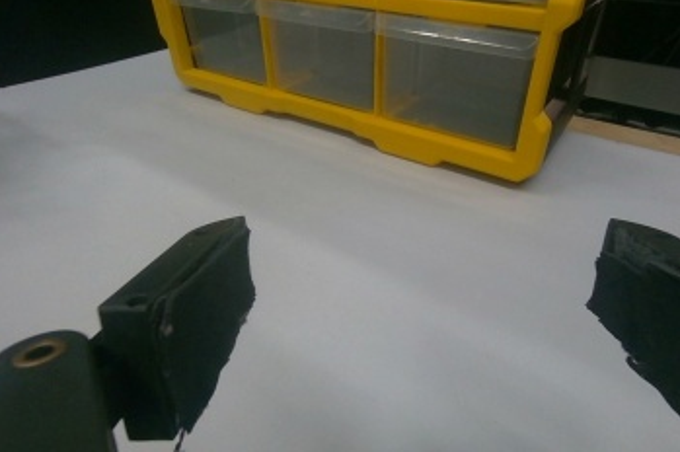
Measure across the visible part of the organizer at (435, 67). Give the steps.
Actual span: about 39.5 cm
Edge pixels: (184, 82), (583, 82)
Span in pixels = 583 - 184 = 399 px
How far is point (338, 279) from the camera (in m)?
0.231
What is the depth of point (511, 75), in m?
0.275
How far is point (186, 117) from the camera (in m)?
0.408
